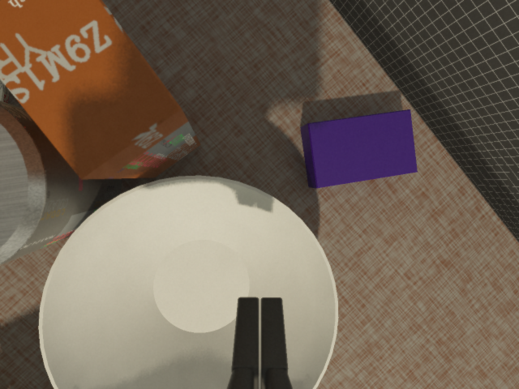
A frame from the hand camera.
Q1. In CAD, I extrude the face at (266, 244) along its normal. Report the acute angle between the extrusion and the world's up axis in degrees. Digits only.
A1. 48

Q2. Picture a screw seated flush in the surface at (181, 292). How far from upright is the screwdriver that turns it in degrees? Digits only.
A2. 0

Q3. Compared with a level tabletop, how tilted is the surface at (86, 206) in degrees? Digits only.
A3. 90

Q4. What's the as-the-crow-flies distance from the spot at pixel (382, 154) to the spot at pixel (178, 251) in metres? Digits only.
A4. 0.16

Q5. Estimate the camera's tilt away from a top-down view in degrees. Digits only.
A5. 8

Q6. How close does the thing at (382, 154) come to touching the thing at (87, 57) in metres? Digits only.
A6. 0.08

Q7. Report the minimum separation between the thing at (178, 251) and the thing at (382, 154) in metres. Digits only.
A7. 0.04

